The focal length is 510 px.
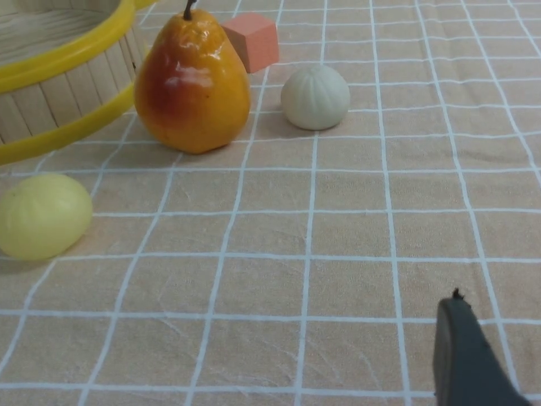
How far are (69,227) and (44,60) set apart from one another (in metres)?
0.129

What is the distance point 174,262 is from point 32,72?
16.7cm

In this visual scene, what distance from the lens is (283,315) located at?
10.08 inches

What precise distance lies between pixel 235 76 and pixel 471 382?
0.283 m

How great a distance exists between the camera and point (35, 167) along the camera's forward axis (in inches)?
14.68

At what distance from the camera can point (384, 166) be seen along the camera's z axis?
0.337 m

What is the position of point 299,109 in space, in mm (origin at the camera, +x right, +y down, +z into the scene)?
(21, -66, 362)

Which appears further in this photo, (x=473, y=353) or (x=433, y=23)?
(x=433, y=23)

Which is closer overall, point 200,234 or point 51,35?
point 200,234

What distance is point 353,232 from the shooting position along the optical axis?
0.295 m

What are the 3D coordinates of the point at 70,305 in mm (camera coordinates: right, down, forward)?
(-103, 54, 275)

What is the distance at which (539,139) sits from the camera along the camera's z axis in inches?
13.38

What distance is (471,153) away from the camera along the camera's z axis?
337 millimetres

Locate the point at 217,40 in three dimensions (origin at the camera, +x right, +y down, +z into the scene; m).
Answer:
(-0.033, -0.101, 0.324)

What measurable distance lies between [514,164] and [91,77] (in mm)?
299

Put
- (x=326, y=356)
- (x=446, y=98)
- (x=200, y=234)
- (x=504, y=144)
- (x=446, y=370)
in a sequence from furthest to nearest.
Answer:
(x=446, y=98) → (x=504, y=144) → (x=200, y=234) → (x=326, y=356) → (x=446, y=370)

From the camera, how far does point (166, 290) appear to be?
27.6cm

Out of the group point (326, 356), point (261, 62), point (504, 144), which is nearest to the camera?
point (326, 356)

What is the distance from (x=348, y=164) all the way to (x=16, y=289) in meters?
0.210

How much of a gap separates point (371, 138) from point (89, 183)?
0.195 m

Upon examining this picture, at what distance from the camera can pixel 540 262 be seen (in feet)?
0.859

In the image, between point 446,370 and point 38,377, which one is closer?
point 446,370

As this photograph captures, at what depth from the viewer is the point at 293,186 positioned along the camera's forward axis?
0.330 m
